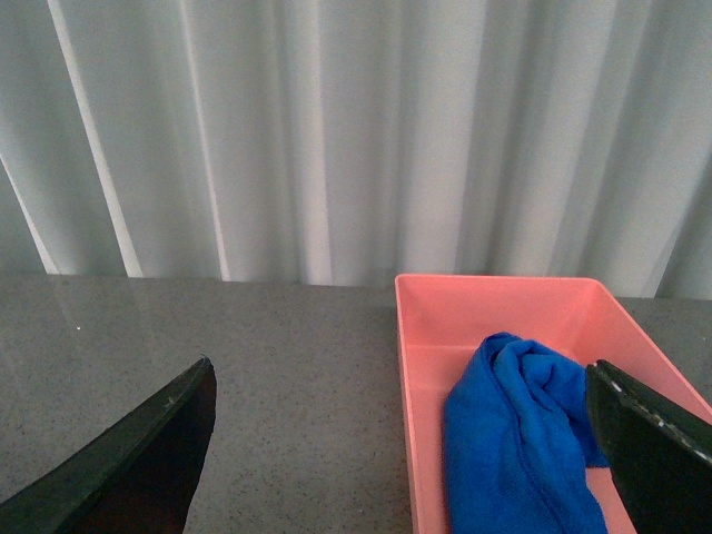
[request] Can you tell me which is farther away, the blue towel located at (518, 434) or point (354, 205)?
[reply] Point (354, 205)
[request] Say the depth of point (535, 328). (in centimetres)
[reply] 56.1 cm
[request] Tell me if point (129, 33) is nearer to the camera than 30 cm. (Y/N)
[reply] N
